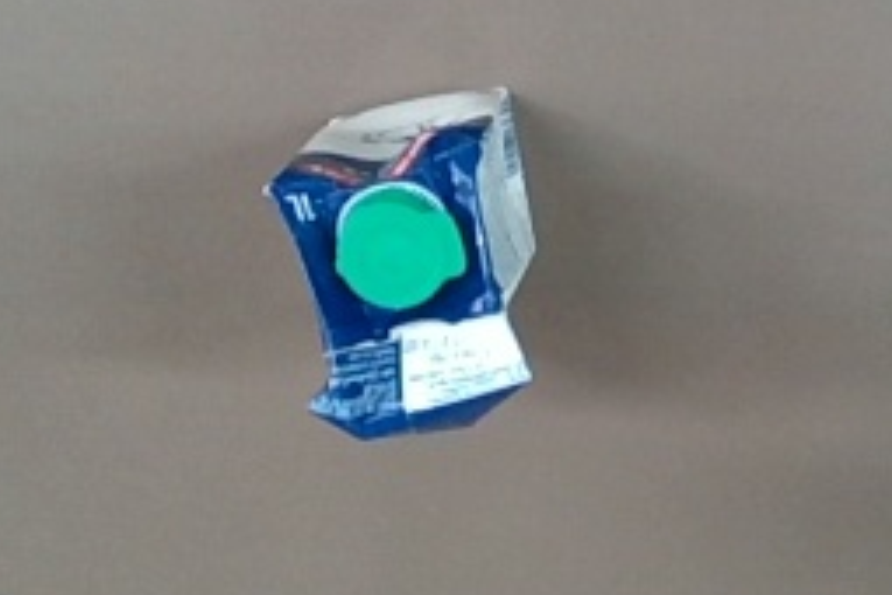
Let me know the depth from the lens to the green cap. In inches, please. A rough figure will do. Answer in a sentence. The green cap appears at a camera distance of 15 in.
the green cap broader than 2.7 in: Nope
